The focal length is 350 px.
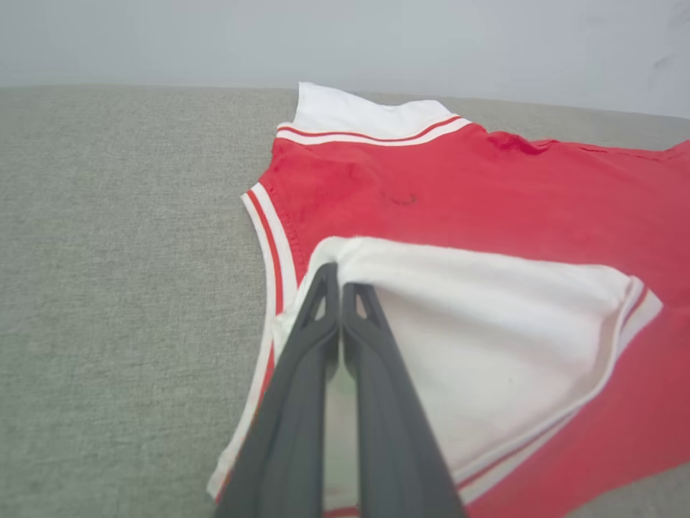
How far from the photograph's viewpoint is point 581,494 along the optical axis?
14.3 centimetres

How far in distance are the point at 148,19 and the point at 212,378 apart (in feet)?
1.618

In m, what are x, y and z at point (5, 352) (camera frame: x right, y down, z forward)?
(-0.145, 0.040, 0.148)

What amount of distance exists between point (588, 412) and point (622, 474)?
0.093 feet

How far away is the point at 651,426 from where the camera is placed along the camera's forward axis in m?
0.160

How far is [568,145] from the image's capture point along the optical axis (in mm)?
305

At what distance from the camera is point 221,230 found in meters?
0.203

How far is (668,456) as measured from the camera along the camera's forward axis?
0.155m

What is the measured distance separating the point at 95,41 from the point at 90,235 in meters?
0.410

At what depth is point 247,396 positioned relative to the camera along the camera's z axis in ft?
0.489

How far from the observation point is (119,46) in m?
0.449

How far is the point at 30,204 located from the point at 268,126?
0.166 meters

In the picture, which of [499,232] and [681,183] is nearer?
[499,232]

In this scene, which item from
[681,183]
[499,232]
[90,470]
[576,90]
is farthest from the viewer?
[576,90]

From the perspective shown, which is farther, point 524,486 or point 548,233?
point 548,233

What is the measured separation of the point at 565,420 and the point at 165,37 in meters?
0.578

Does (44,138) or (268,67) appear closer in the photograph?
(44,138)

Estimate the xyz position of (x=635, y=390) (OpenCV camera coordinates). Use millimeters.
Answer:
(146, 66, 168)

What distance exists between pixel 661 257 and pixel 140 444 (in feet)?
1.056

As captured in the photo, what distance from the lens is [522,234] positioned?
225mm

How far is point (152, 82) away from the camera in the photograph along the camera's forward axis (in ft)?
1.598

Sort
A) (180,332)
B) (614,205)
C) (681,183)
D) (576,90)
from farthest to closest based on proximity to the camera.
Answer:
1. (576,90)
2. (681,183)
3. (614,205)
4. (180,332)

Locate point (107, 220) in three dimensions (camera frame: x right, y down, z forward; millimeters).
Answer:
(-135, -22, 200)
